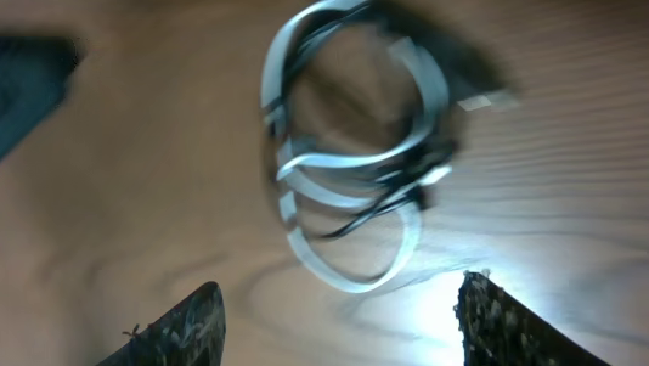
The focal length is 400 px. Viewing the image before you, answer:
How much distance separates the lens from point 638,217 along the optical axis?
192 mm

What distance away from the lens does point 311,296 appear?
0.970ft

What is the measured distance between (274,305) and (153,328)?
248mm

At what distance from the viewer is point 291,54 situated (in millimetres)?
264

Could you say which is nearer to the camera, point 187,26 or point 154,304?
point 187,26

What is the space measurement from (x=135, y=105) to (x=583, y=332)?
14.36 inches

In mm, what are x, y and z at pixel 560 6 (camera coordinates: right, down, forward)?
(117, -87, 190)

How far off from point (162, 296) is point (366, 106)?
0.886 feet

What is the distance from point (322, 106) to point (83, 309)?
0.378 m

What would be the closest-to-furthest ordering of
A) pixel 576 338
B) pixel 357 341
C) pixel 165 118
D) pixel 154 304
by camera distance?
pixel 576 338 → pixel 357 341 → pixel 165 118 → pixel 154 304

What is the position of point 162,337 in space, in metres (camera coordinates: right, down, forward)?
(-0.031, 0.030, 0.076)

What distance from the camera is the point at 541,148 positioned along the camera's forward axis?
20.6 cm

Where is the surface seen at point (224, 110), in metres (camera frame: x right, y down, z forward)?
(-0.076, -0.055, 0.299)

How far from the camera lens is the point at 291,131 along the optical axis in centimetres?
27.5

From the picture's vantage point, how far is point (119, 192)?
37.6 centimetres

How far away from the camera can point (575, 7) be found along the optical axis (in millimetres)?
188

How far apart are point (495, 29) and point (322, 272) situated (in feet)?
0.627

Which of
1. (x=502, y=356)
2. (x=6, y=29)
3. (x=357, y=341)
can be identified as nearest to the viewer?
(x=502, y=356)

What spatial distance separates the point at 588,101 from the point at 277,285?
237 mm

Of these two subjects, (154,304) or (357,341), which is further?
(154,304)

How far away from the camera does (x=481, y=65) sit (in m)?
0.212

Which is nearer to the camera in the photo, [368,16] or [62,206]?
[368,16]

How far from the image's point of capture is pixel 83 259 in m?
0.426
